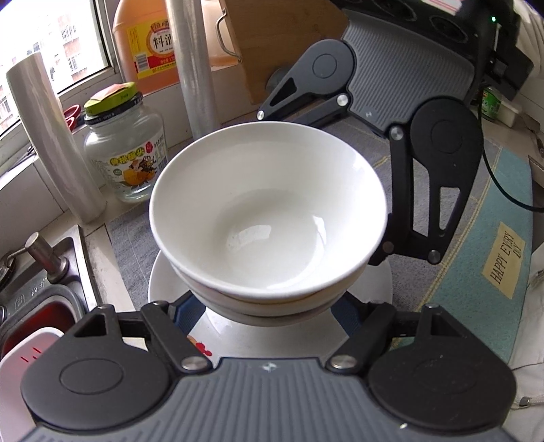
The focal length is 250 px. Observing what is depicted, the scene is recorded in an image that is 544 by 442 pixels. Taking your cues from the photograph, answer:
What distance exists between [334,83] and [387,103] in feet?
0.12

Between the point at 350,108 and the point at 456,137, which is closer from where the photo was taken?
the point at 456,137

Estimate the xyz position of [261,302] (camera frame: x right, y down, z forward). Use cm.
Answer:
(-0.3, 2.6, 8.6)

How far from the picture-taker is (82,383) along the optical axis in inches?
1.61

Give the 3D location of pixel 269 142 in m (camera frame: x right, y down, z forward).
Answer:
(0.000, -0.053, 0.152)

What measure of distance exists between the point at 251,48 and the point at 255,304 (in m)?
0.39

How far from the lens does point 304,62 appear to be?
142mm

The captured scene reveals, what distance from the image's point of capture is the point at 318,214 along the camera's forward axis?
6.02 inches

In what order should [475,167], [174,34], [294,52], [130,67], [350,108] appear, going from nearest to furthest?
[475,167] < [350,108] < [174,34] < [130,67] < [294,52]

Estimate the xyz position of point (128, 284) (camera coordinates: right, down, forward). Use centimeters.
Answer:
(-14.2, 5.7, 22.2)

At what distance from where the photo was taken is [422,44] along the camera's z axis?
8.7 centimetres

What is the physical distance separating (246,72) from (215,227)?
0.31 meters

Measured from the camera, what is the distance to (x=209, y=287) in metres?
0.08

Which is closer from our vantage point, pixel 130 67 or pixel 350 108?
pixel 350 108

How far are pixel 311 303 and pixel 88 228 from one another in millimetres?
330

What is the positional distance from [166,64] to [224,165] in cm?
30.8

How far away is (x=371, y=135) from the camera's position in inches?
15.45

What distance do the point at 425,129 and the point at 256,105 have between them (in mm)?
438

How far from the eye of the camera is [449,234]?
0.347 feet

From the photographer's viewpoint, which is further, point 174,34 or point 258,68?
point 258,68

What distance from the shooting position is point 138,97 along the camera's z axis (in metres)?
0.25

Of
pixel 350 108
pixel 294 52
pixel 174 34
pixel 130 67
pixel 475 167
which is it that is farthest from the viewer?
pixel 294 52

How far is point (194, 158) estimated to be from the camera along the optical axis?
0.448ft
